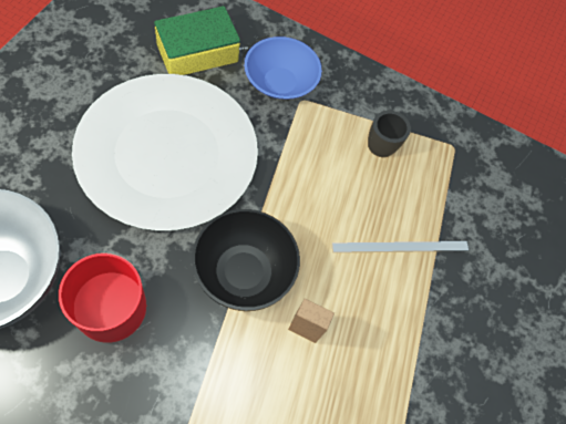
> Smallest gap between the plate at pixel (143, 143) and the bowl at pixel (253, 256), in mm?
19 millimetres
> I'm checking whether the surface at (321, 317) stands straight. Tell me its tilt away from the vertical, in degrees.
90°
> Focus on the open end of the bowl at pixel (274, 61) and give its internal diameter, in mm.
93 millimetres
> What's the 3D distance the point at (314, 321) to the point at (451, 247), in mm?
219 millimetres
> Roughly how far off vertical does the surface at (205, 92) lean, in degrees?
78°
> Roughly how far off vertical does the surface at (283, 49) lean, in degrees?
42°
